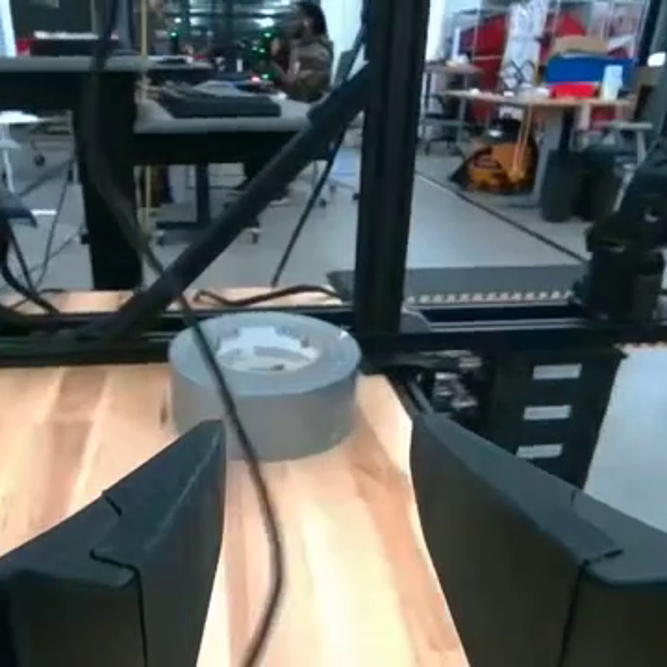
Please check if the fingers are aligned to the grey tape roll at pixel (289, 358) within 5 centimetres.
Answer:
No.
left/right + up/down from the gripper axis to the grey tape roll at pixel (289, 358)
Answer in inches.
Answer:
Right: 0.1 inches, down: 4.3 inches.
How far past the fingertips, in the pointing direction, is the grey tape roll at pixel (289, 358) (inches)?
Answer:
~12.5 inches.
